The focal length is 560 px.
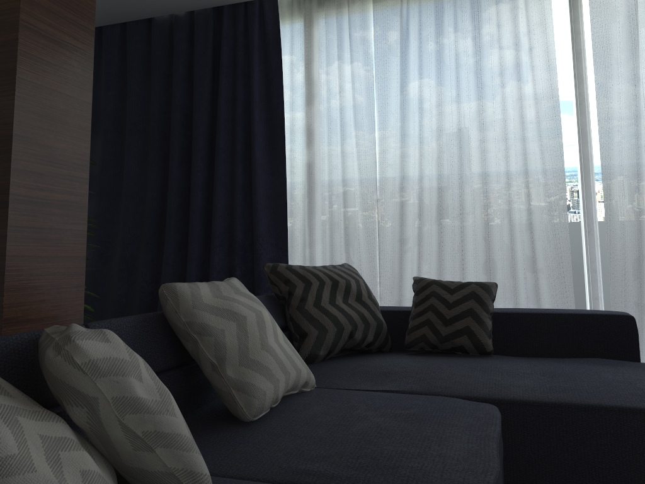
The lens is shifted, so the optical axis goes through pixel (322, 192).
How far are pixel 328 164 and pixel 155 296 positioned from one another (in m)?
1.55

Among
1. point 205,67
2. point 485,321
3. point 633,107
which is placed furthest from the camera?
point 205,67

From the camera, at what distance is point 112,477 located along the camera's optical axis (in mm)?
920

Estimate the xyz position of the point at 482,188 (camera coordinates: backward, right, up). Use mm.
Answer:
(-3321, 953, 25)

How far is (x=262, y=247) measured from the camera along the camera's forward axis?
3666mm

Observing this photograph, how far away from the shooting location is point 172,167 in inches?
154

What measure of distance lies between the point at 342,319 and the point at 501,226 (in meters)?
1.34

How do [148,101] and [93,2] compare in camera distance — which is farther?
[148,101]

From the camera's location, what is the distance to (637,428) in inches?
66.3

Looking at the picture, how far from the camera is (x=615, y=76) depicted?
317 cm

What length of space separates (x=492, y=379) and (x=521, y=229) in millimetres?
1494

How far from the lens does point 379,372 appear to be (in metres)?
2.14

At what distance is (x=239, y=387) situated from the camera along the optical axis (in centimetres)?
151

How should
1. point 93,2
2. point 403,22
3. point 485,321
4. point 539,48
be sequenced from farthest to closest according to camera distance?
point 403,22 > point 539,48 > point 93,2 > point 485,321

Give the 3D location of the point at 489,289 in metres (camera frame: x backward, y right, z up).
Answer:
(-2.63, 0.79, -0.46)

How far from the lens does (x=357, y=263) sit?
355cm

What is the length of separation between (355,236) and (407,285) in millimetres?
450

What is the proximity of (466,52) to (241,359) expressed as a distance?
2.63m

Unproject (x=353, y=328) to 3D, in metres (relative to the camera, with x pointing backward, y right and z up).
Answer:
(-2.51, 0.14, -0.61)

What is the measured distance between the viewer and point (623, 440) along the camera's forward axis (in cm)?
169

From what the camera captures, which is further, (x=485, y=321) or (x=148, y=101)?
(x=148, y=101)

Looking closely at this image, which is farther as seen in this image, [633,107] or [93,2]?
[633,107]

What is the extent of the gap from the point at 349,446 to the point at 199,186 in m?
2.75
